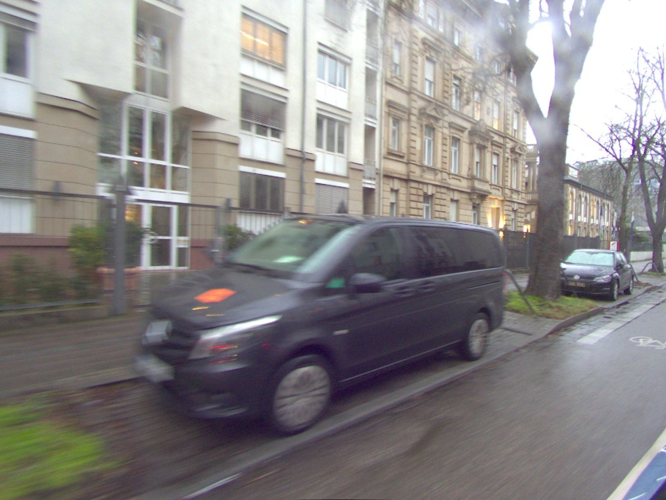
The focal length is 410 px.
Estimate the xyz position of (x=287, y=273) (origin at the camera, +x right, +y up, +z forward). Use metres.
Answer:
(-0.41, -0.21, 3.75)

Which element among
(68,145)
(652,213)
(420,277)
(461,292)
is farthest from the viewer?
(652,213)

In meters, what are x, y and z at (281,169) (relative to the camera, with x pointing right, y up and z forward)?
(-2.04, 3.11, 16.61)

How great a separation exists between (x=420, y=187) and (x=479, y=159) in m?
7.99

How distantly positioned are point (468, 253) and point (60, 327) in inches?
236

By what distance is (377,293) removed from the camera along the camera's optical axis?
412 cm

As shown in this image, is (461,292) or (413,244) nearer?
(413,244)

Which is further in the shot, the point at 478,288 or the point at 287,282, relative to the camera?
the point at 478,288

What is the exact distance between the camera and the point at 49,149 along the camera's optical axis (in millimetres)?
11285

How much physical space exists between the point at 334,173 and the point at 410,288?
1476 centimetres

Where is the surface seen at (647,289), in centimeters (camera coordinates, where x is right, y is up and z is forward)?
(1111, -135, 1432)

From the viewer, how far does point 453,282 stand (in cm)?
507

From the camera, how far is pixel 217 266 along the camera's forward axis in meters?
4.59

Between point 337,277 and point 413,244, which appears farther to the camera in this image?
point 413,244

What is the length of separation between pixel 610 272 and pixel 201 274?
1190 cm

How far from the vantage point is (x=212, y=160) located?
14.6 metres

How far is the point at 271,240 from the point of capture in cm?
481

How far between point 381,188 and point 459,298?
53.6 ft

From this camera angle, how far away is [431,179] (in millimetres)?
23593

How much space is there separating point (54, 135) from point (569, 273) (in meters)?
14.2

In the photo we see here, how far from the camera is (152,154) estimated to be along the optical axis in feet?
55.3

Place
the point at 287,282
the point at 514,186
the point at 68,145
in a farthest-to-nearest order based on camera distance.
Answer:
1. the point at 514,186
2. the point at 68,145
3. the point at 287,282

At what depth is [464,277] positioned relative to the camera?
5170 mm
